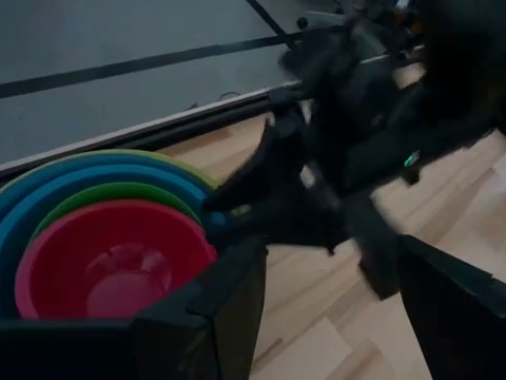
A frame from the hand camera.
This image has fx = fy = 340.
- Looking at this shot, is the lime green bowl at (113, 195) on the left side of the fingertips?
- yes
- Based on the image, should the gripper go left or right to approach the blue bowls at (8, 232)?
- left
